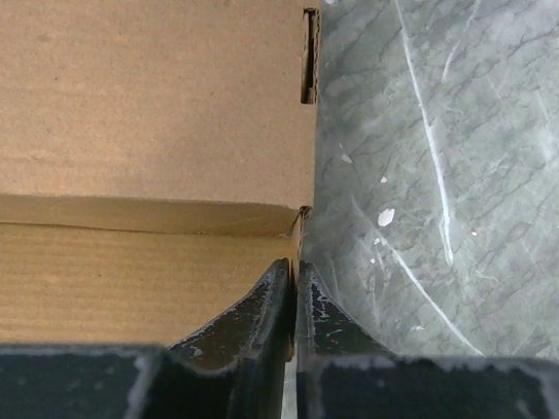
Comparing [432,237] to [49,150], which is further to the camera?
[432,237]

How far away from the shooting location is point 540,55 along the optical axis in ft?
0.614

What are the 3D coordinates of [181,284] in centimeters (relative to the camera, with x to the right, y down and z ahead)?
(-3.6, 2.8, 16.6)

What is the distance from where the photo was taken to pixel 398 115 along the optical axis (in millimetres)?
183

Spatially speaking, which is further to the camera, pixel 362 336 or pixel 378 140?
pixel 378 140

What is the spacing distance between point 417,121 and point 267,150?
0.086 metres

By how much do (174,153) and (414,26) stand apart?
123 mm

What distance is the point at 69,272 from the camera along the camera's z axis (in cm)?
16.6

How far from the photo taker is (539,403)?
1.19 inches

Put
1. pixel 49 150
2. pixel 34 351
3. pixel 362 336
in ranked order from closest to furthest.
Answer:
1. pixel 34 351
2. pixel 362 336
3. pixel 49 150

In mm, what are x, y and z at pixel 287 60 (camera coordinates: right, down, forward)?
(3, -43, 130)

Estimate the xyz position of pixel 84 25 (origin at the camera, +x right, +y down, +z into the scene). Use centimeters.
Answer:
(-5.5, -5.2, 13.1)

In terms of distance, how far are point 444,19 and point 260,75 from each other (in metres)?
0.105

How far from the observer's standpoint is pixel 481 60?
186 millimetres

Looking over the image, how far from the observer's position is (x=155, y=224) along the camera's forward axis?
15.7 cm

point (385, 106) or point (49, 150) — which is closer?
point (49, 150)

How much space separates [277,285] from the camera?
0.115 meters

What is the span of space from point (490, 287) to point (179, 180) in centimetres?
13.3

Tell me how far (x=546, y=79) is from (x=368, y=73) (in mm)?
80

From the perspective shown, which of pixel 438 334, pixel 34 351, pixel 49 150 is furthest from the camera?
pixel 438 334

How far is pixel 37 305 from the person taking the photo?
0.538 feet

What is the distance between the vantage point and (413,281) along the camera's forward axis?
0.177 metres

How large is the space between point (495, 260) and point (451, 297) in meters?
0.025
